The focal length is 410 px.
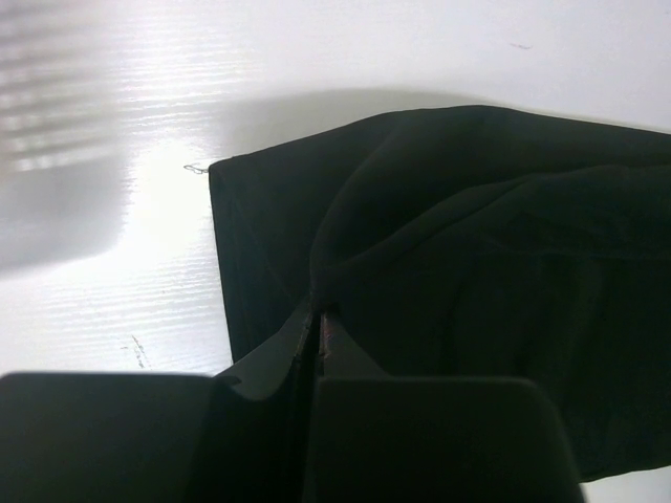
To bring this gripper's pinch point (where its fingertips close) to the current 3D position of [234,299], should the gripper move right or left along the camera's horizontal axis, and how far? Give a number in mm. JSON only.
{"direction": "left", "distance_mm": 53}

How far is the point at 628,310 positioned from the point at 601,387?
0.193 ft

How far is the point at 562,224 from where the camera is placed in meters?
0.262

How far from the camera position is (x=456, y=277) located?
260 millimetres

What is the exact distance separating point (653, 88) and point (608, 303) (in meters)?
0.149

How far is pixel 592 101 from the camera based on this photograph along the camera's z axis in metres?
0.269

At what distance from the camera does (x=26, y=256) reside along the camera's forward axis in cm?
22.0

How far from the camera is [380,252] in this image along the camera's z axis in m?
0.235

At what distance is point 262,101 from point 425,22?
0.346 feet

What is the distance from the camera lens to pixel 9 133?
0.679ft

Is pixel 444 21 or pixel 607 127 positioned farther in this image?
pixel 607 127

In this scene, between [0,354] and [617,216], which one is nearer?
[0,354]

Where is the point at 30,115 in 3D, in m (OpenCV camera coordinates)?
(-0.155, -0.071, 0.207)

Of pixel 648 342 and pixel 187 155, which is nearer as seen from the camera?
pixel 187 155

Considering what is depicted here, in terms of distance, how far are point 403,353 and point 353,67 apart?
0.574 ft

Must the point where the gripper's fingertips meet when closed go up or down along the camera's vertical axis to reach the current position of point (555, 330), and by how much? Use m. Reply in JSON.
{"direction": "down", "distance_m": 0.035}

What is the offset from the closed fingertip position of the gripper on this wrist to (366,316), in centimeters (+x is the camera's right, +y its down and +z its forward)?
(2.5, 2.1, 10.0)

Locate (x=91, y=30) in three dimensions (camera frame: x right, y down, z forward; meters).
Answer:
(-0.123, -0.113, 0.206)

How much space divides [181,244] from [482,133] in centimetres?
18.9

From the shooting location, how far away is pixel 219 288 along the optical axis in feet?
0.804

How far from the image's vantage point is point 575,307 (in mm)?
278

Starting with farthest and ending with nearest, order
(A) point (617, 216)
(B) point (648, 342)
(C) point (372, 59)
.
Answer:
(B) point (648, 342), (A) point (617, 216), (C) point (372, 59)

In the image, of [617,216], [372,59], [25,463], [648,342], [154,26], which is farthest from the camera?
[648,342]

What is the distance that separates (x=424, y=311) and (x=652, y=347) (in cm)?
18.1

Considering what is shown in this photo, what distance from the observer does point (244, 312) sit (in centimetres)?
24.0

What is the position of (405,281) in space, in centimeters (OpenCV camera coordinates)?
(4.2, 1.6, 25.1)

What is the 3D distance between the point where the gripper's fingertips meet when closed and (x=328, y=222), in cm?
8.7
